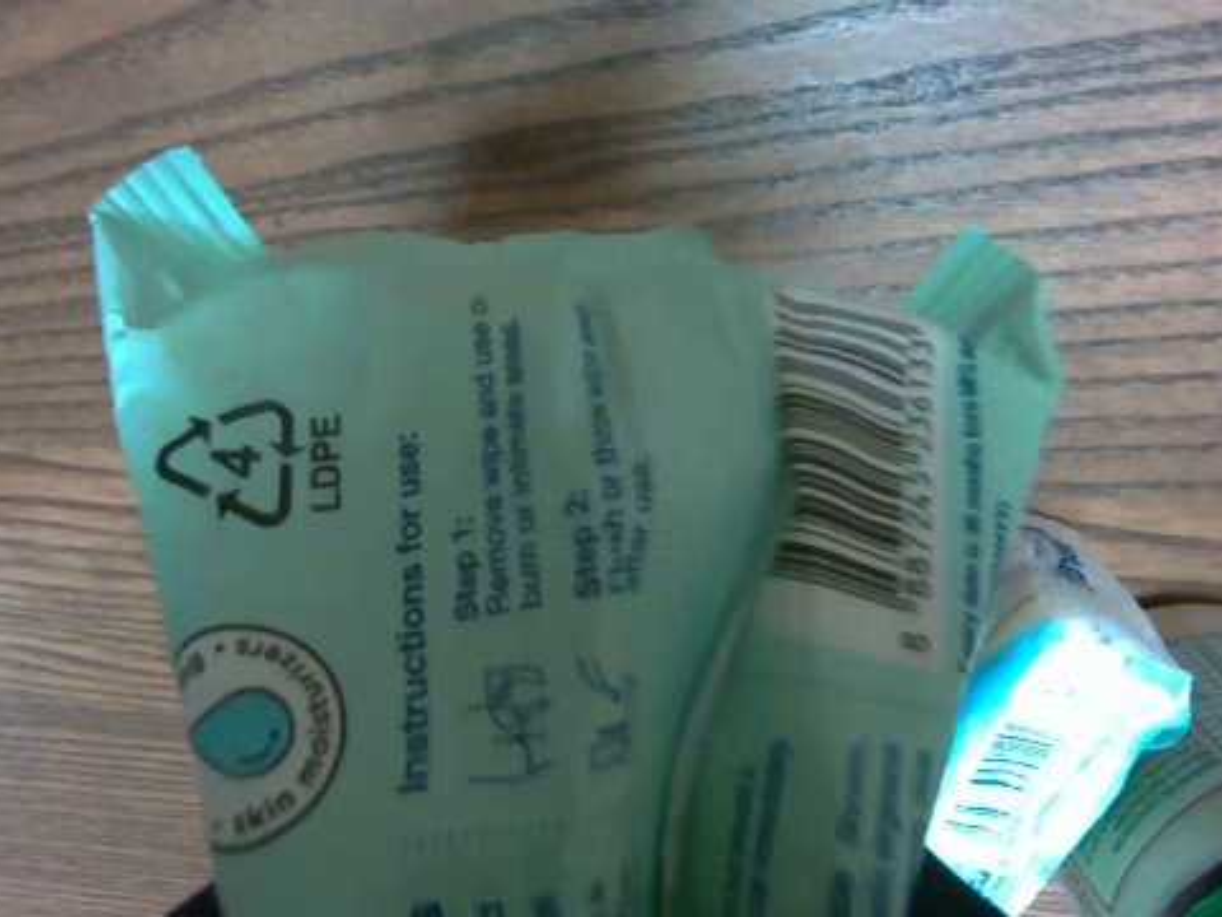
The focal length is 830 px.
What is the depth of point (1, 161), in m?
0.161
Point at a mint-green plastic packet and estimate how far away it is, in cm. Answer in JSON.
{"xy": [915, 393], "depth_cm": 7.1}
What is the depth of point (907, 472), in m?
0.068
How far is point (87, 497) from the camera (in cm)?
18.8
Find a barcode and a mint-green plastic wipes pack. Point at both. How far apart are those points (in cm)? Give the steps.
Barcode: pixel (854, 355), depth ≈ 7.2 cm
Mint-green plastic wipes pack: pixel (553, 480), depth ≈ 6.3 cm
Offset across the image ≈ 2.8 cm
Depth offset = 7.2 - 6.3 = 0.9 cm
Straight-line distance = √(offset across the image² + depth offset²) = √(2.8² + 0.9²) = 2.9 cm
